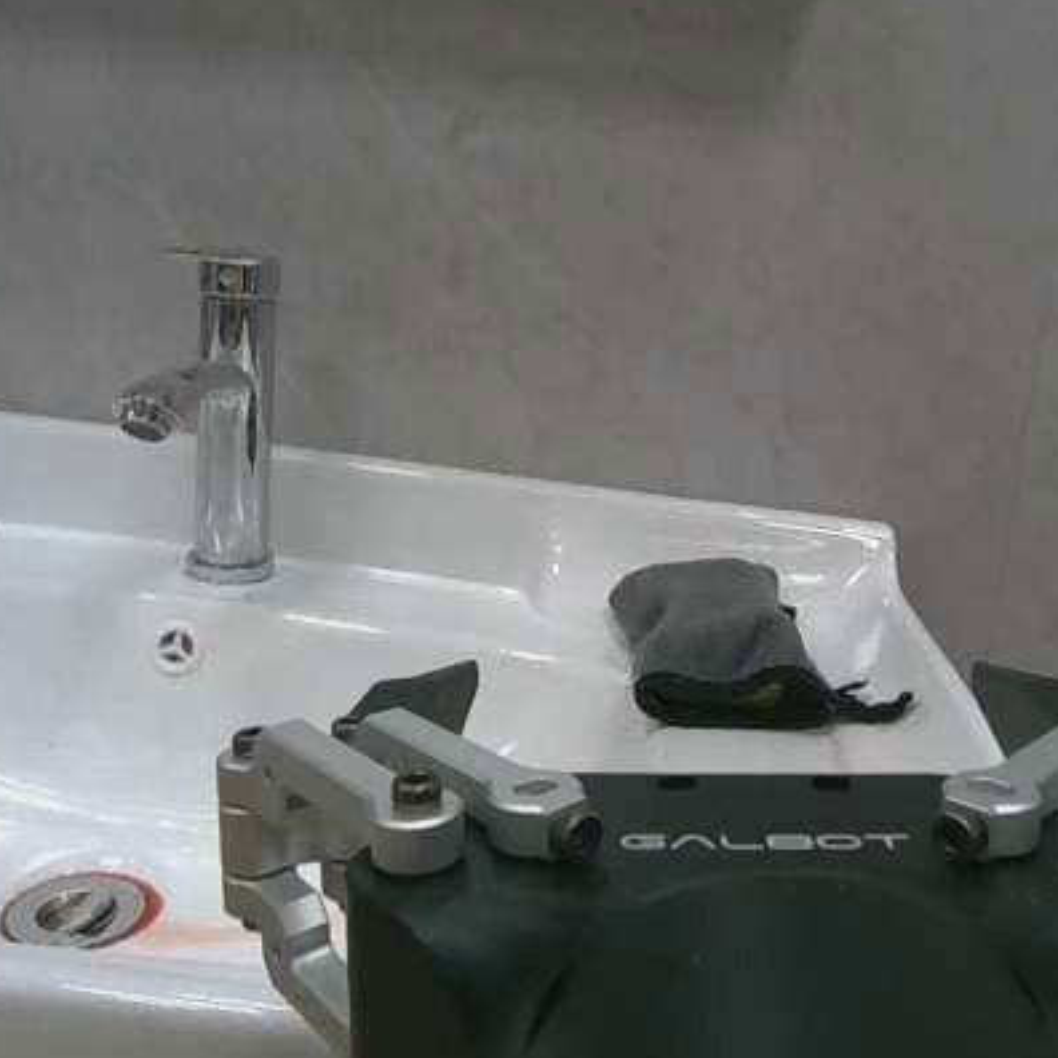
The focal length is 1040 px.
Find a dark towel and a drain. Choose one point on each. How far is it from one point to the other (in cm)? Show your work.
Dark towel: pixel (722, 661), depth ≈ 48.5 cm
Drain: pixel (81, 909), depth ≈ 48.5 cm
Gap across the image ≈ 32.4 cm
Depth gap = 48.5 - 48.5 = 0.0 cm
Straight-line distance = √(gap across the image² + depth gap²) = √(32.4² + 0.0²) = 32.4 cm
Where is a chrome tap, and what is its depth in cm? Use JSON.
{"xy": [217, 396], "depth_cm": 56.3}
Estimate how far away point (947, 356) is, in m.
0.661
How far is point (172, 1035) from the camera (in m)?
0.222
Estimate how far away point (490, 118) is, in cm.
63.7
